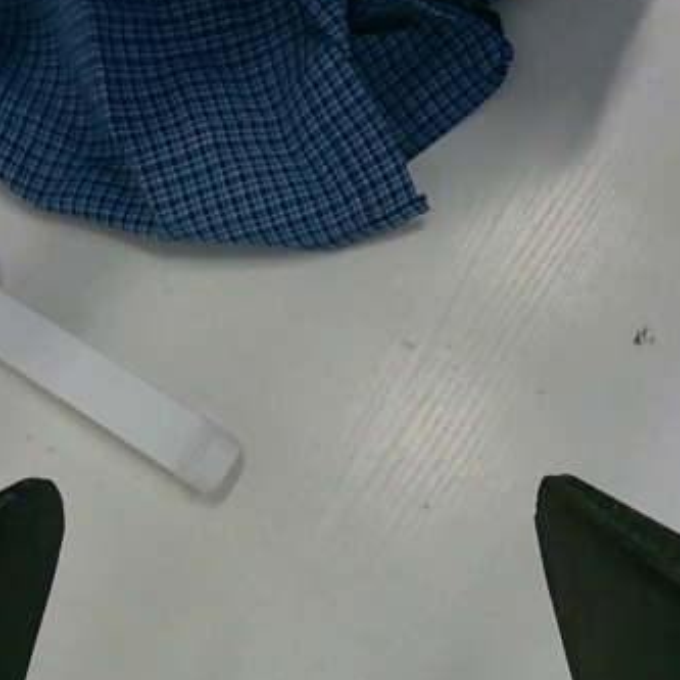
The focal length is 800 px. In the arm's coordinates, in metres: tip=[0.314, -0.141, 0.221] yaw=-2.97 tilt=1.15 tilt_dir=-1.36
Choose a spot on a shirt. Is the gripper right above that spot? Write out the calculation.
Shirt: at (186, 72)
Going straight down, the gripper lands at: (354, 550)
Error right in the image ~ -0.080 m
Error up in the image ~ 0.238 m
Image right, in the arm's axes = (cos(yaw), sin(yaw)) = (cos(-2.97), sin(-2.97)) = (-0.985, -0.171)
Image up, in the arm's axes = (-sin(yaw), cos(yaw)) = (0.171, -0.985)
Move = error right * image right + error up * image up = -0.080 * (-0.985, -0.171) + 0.238 * (0.171, -0.985) = (0.119, -0.221) m
Target = tip + move = (0.314, -0.141) + (0.119, -0.221) = (0.433, -0.362) m
Distance to move = sqrt(0.119**2 + (-0.221)**2) = 0.251 m
Lined up (within 0.02 m)? 0.251 >= 0.02, so no
